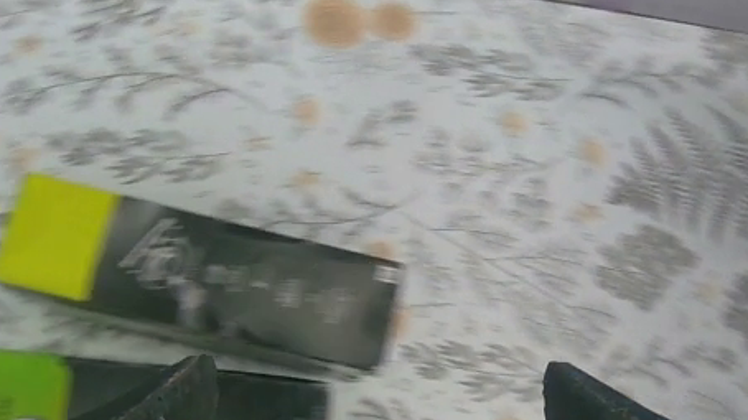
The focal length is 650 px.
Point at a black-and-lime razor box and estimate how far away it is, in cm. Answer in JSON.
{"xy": [208, 282], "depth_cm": 29.2}
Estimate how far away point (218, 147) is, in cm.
40.6
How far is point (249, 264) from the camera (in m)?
0.296
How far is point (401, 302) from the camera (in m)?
0.406
